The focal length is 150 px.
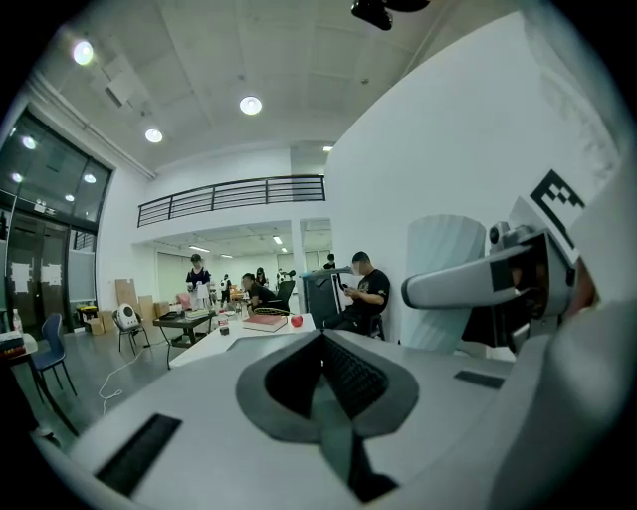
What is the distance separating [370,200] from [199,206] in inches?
171.73

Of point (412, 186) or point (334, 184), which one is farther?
point (334, 184)

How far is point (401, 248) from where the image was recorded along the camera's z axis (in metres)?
1.280

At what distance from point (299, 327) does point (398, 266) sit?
1036 mm

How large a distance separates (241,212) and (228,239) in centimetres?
185.9

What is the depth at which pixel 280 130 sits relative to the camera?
340.2 cm

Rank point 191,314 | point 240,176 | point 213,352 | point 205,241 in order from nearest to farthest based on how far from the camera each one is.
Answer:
point 213,352, point 191,314, point 240,176, point 205,241

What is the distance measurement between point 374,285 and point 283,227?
3739mm

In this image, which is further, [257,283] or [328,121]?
[328,121]

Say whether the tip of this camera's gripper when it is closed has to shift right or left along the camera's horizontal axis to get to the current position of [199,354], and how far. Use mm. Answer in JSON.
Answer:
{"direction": "left", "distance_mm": 602}

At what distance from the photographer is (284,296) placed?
2.645m

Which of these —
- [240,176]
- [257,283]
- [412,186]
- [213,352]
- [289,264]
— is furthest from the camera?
[289,264]

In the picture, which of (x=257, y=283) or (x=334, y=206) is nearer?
(x=257, y=283)

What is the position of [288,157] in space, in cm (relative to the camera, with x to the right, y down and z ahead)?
(-94.1, -294.2, 398.4)

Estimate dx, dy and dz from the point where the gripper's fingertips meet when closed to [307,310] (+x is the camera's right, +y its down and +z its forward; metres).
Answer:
(-0.243, 0.957, 2.603)

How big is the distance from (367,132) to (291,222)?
251.6 centimetres

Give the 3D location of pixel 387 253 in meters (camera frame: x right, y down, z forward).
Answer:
(0.713, -0.029, 1.501)

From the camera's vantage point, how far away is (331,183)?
3.217m

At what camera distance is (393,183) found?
128.3cm

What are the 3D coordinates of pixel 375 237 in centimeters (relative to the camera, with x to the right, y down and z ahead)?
(66.5, -22.2, 171.8)

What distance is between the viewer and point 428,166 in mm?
869

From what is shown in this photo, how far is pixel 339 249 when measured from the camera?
308.9cm

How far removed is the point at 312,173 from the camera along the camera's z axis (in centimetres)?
455.1

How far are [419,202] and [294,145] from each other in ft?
14.788

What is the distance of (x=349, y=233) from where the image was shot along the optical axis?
2.499 m

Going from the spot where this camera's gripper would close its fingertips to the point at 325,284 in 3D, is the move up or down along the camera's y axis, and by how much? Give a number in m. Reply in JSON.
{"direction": "down", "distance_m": 0.303}

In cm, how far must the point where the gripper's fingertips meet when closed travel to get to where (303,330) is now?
85.3
